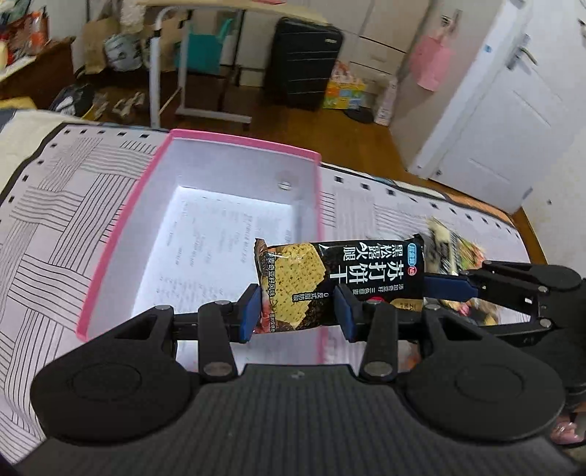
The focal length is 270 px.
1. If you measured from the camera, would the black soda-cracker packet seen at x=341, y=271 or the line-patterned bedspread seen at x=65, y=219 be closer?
Of the line-patterned bedspread seen at x=65, y=219 and the black soda-cracker packet seen at x=341, y=271, the one nearer the lens is the black soda-cracker packet.
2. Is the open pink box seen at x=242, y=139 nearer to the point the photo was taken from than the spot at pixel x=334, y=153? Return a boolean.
True
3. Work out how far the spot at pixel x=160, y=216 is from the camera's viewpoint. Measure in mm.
The distance from the camera to the spot at pixel x=160, y=216 is 352 mm.
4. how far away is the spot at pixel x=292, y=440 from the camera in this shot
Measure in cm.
From the lens, the spot at pixel x=292, y=440 is about 3.8 cm away.
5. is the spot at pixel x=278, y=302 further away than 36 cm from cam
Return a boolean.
False
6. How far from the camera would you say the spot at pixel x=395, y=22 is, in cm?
The spot at pixel x=395, y=22 sits 125.2 cm from the camera.
